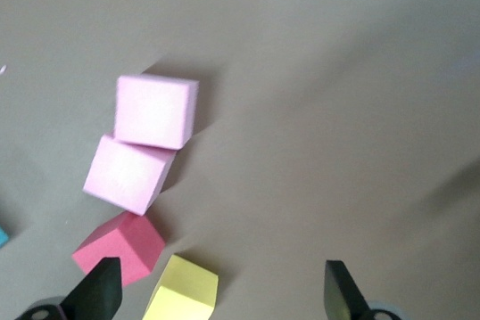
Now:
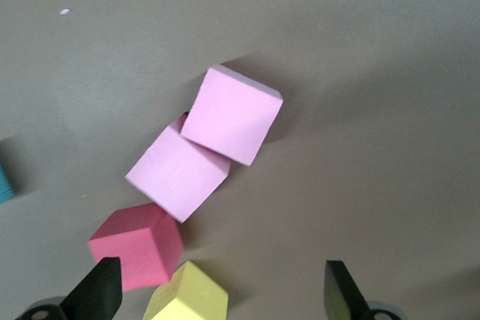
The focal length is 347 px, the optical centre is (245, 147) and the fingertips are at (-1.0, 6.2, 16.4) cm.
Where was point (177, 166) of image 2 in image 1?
[121, 167]
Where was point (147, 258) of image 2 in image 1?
[124, 256]
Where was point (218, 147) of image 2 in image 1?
[148, 140]
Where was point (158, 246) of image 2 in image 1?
[131, 243]
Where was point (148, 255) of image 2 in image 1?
[124, 253]
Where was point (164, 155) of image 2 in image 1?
[108, 161]
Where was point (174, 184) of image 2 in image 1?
[124, 183]
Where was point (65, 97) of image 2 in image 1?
[25, 141]
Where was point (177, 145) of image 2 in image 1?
[115, 149]
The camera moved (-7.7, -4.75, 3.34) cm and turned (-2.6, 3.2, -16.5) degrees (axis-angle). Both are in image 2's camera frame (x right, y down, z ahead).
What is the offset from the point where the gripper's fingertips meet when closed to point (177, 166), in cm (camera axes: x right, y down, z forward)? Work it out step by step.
Same point in image 1: (121, 167)
Lens distortion: small
Corrected for the turn = (121, 167) rotated by (2.6, -3.2, 16.5) degrees = (101, 112)
Disparity in x = 101 − 177 = -76 px
Pixels from centre = 101 − 245 = -144 px
Depth = (focal length × move right − pixels from centre × move ahead) ÷ disparity = (347 × (-7.7) − (-144) × 3.34) ÷ (-76) = (-2671.9 − (-480.96)) ÷ (-76) = -2190.94 ÷ (-76) = 28.8 cm
Right of the camera = (x − centre x) × depth ÷ focal length = (177 − 245) × 28.8 ÷ 347 = -5.6 cm
Down from the camera = (y − centre y) × depth ÷ focal length = (166 − 147) × 28.8 ÷ 347 = 1.6 cm
From the fingertips = (right, down, depth) − fingertips = (-5.6, 1.6, 28.8) − (-1.0, 6.2, 16.4) = (-4.6, -4.6, 12.4) cm
Between the fingers? no
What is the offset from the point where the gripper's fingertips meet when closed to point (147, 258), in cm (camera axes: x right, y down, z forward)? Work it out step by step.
Same point in image 1: (124, 256)
Lens distortion: small
Corrected for the turn = (124, 256) rotated by (2.6, -3.2, 16.5) degrees = (79, 200)
Disparity in x = 79 − 147 = -68 px
Pixels from centre = 79 − 245 = -166 px
Depth = (focal length × move right − pixels from centre × move ahead) ÷ disparity = (347 × (-7.7) − (-166) × 3.34) ÷ (-68) = (-2671.9 − (-554.44)) ÷ (-68) = -2117.46 ÷ (-68) = 31.1 cm
Right of the camera = (x − centre x) × depth ÷ focal length = (147 − 245) × 31.1 ÷ 347 = -8.8 cm
Down from the camera = (y − centre y) × depth ÷ focal length = (258 − 147) × 31.1 ÷ 347 = 9.9 cm
From the fingertips = (right, down, depth) − fingertips = (-8.8, 9.9, 31.1) − (-1.0, 6.2, 16.4) = (-7.8, 3.7, 14.7) cm
Between the fingers? no
